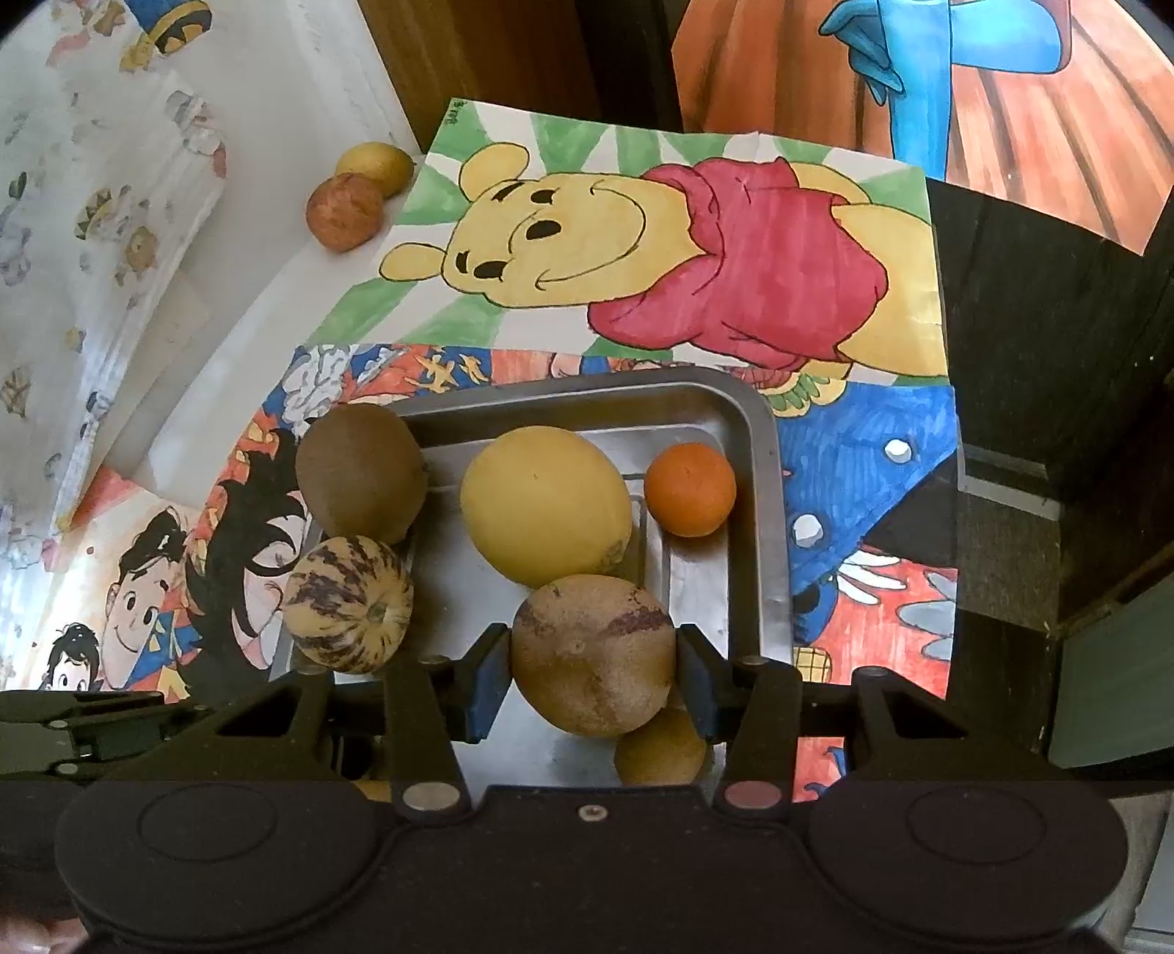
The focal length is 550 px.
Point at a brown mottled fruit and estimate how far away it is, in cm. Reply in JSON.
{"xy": [593, 647], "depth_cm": 12.3}
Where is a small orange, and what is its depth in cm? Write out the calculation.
Location: (690, 488)
Opposite edges: (690, 442), (690, 536)
Size in the image = 536 − 442 = 94 px
Physical size ≈ 3.2 cm
Depth = focal length × physical size / size in the image = 550 × 3.2 / 94 = 18.7 cm
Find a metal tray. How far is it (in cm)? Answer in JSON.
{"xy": [727, 581], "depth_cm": 18.8}
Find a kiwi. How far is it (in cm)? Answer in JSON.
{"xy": [360, 461], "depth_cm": 20.2}
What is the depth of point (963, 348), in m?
0.62
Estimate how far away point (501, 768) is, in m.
0.17
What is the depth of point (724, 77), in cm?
43.3
